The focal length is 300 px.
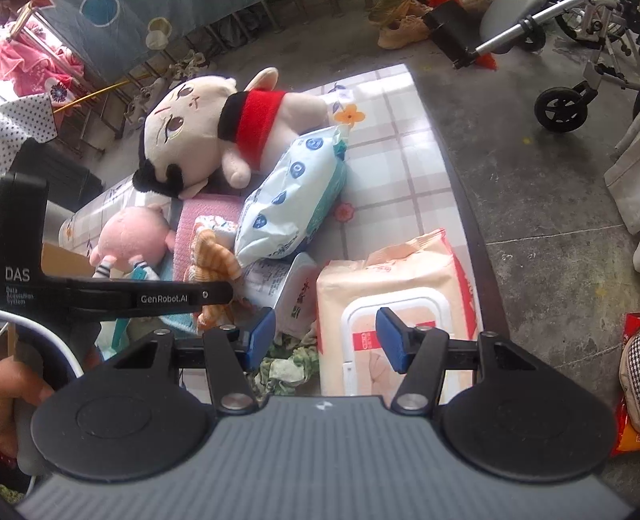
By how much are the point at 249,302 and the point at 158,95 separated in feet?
5.116

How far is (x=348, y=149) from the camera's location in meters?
0.301

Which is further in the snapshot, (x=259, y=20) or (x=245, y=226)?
(x=259, y=20)

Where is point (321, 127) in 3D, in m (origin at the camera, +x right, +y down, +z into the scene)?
(-0.002, -0.139, 0.319)

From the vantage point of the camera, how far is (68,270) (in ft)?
1.251

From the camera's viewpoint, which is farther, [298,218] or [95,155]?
[95,155]

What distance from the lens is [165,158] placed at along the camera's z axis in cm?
26.8

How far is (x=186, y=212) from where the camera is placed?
11.37 inches

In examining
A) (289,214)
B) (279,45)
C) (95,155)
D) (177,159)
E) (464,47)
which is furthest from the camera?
(95,155)

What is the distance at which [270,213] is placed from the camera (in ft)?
0.718

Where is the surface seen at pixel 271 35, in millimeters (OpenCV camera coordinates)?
(-248, -1033, 1152)

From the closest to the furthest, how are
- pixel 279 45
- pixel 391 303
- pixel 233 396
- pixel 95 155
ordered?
pixel 233 396 → pixel 391 303 → pixel 279 45 → pixel 95 155

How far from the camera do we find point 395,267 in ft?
0.689

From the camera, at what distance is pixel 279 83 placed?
101.4 centimetres

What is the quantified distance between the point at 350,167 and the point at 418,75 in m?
0.781

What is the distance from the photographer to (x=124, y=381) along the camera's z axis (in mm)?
60

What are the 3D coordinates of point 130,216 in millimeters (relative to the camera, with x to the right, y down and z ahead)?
(-224, -39, 295)

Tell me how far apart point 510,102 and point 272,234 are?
2.939 ft

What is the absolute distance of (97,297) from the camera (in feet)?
0.415

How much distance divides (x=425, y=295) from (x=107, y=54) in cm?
185.1

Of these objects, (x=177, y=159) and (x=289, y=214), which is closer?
(x=289, y=214)

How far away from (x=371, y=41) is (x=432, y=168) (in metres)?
1.005

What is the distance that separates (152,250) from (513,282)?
2.258 feet
